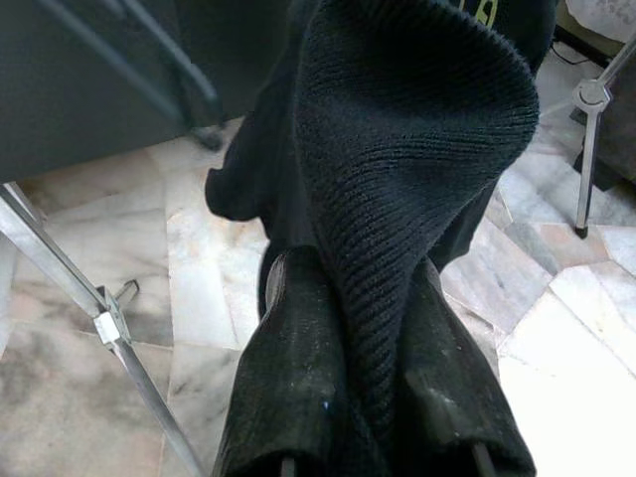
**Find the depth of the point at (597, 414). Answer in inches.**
32.1

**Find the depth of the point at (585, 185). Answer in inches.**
40.3

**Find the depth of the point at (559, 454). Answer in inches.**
30.0

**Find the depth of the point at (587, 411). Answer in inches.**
32.1

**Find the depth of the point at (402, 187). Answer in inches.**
2.7

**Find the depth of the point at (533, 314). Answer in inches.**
36.7

